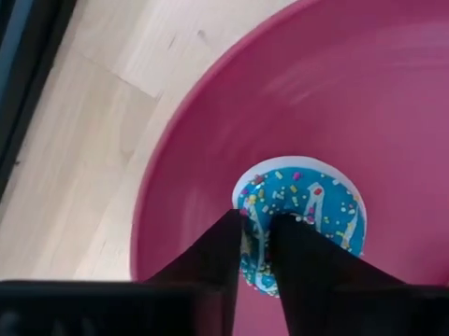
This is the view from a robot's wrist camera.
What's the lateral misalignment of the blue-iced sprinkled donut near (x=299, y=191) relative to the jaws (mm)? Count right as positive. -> +13
